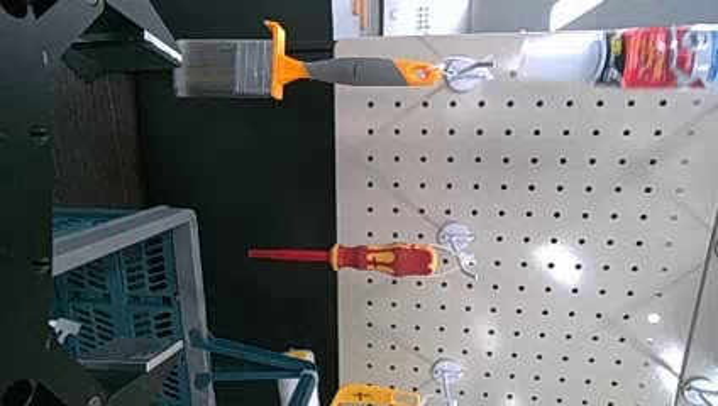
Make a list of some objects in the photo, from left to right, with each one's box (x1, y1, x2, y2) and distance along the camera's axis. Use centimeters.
- teal plastic crate: [51, 210, 191, 406]; 34.9 cm
- red screwdriver: [249, 244, 439, 277]; 33.9 cm
- white bottle: [278, 348, 320, 406]; 39.0 cm
- white pegboard: [335, 36, 718, 406]; 38.9 cm
- white pegboard hook: [432, 359, 466, 406]; 45.0 cm
- white pegboard hook: [435, 54, 494, 93]; 37.3 cm
- white pegboard hook: [437, 222, 478, 279]; 41.1 cm

